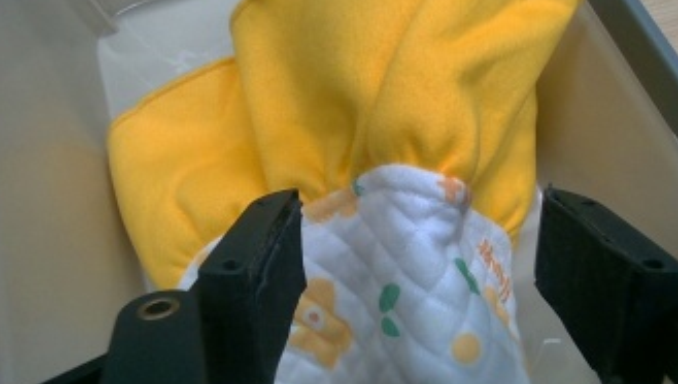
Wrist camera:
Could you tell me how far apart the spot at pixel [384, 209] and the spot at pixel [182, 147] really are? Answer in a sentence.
The direct distance between the spot at pixel [384, 209] and the spot at pixel [182, 147] works out to 9.3 cm.
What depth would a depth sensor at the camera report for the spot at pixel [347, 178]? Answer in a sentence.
From the lens, the spot at pixel [347, 178] is about 13.3 cm away.
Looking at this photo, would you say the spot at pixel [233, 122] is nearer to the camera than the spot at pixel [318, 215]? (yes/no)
No
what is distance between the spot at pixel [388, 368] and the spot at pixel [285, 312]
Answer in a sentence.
The spot at pixel [388, 368] and the spot at pixel [285, 312] are 3.9 cm apart.
